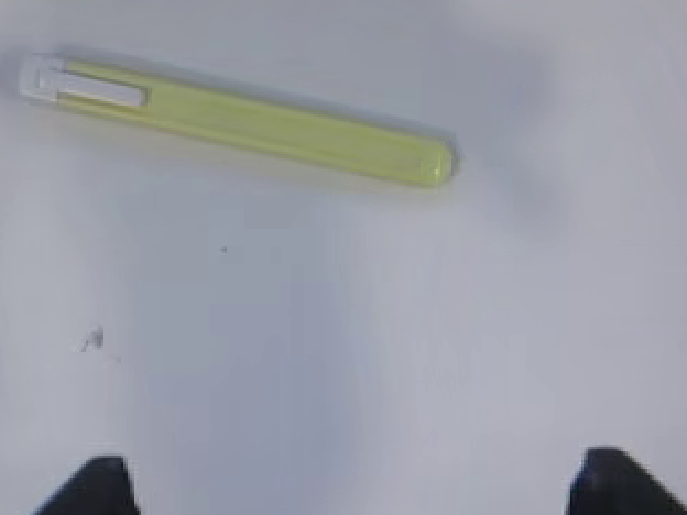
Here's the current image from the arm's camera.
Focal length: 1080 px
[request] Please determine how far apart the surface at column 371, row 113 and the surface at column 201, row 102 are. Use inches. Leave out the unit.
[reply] 2.0
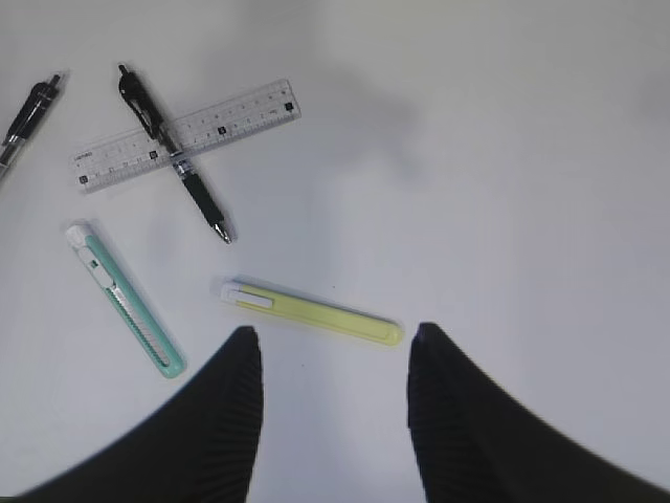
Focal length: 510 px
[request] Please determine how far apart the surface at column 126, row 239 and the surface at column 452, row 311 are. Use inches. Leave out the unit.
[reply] 9.4
